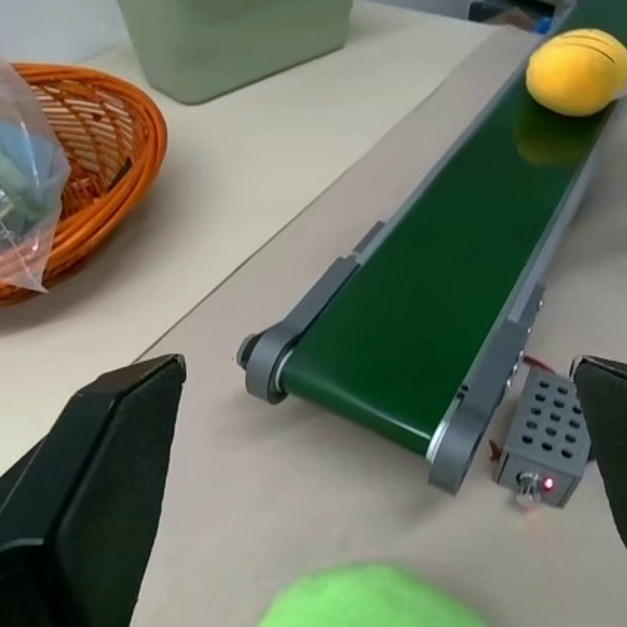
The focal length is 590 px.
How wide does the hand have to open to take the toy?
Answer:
about 69 millimeters
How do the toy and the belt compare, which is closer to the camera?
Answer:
the belt
